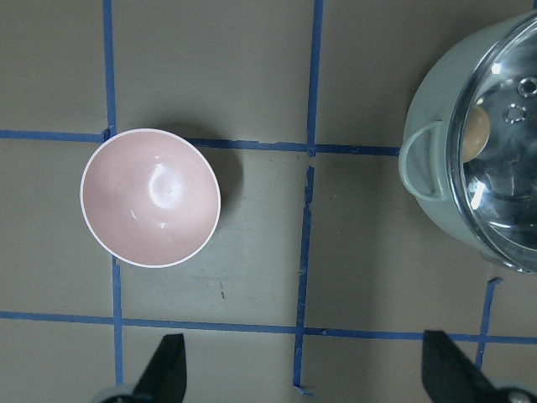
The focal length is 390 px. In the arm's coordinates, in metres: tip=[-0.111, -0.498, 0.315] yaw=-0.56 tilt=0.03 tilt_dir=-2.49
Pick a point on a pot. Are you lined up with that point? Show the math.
Pot: at (495, 175)
Spot straight below the gripper: (285, 211)
Error right in the image ≈ 0.230 m
Error up in the image ≈ 0.043 m
Image right, in the arm's axes = (cos(yaw), sin(yaw)) = (cos(-0.56), sin(-0.56)) = (0.847, -0.531)
Image up, in the arm's axes = (-sin(yaw), cos(yaw)) = (0.531, 0.847)
Move = error right · image right + error up · image up = 0.230 · (0.847, -0.531) + 0.043 · (0.531, 0.847) = (0.218, -0.086) m
New position = tip + move = (-0.111, -0.498) + (0.218, -0.086) = (0.107, -0.584) m
Distance to move = √(0.218² + (-0.086)²) = 0.234 m
Lined up (within 0.02 m)? 0.234 ≥ 0.02, so no
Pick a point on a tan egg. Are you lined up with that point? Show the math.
Tan egg: at (478, 125)
Spot straight below the gripper: (285, 211)
Error right in the image ≈ 0.191 m
Error up in the image ≈ 0.096 m
Image right, in the arm's axes = (cos(yaw), sin(yaw)) = (cos(-0.56), sin(-0.56)) = (0.847, -0.531)
Image up, in the arm's axes = (-sin(yaw), cos(yaw)) = (0.531, 0.847)
Move = error right · image right + error up · image up = 0.191 · (0.847, -0.531) + 0.096 · (0.531, 0.847) = (0.213, -0.020) m
New position = tip + move = (-0.111, -0.498) + (0.213, -0.020) = (0.102, -0.518) m
Distance to move = √(0.213² + (-0.020)²) = 0.214 m
Lined up (within 0.02 m)? 0.214 ≥ 0.02, so no
